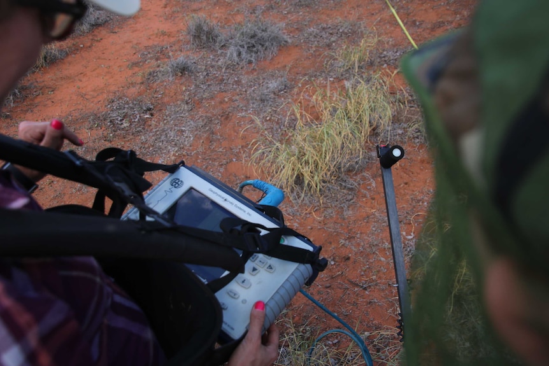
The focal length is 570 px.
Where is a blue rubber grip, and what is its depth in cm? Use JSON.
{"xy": [268, 191], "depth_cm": 186.8}
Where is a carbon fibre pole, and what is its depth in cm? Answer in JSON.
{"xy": [394, 227], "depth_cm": 152.7}
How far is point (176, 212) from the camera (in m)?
1.636
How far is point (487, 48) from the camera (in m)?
0.770
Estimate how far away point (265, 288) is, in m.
1.479
